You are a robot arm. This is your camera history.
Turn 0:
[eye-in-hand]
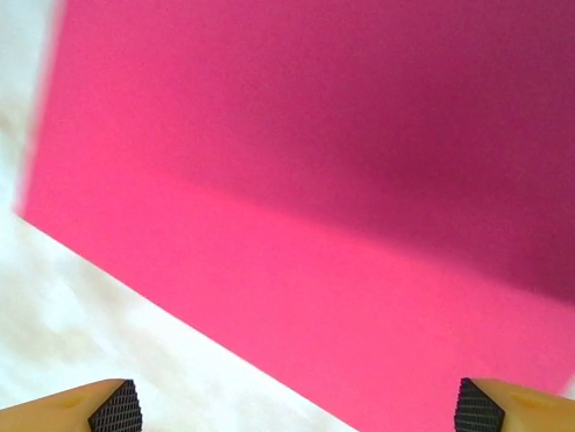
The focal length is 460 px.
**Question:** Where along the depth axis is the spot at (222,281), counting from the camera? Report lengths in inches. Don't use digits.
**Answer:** six inches

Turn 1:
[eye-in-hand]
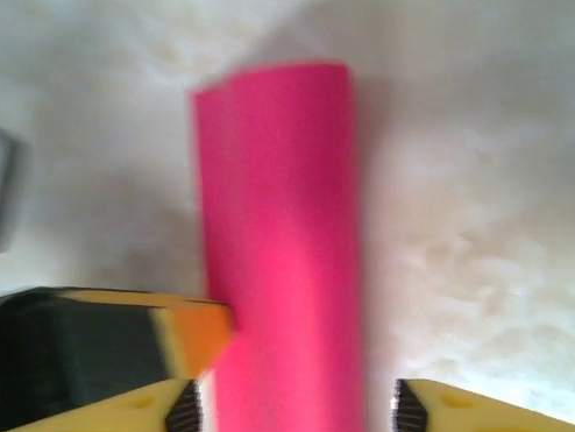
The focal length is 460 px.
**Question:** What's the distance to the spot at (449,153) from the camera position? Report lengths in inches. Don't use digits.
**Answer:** six inches

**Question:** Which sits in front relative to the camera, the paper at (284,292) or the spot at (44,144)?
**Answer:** the paper at (284,292)

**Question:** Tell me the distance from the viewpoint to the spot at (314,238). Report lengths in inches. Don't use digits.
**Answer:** six inches

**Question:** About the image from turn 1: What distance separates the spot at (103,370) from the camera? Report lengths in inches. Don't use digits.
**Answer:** six inches

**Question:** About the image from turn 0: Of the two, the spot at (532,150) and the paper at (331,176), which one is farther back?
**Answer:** the paper at (331,176)

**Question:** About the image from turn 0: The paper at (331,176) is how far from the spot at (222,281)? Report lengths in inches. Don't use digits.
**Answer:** two inches

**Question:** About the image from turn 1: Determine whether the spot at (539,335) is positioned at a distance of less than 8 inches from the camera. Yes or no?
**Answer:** yes

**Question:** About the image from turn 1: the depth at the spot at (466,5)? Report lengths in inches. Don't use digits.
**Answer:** five inches

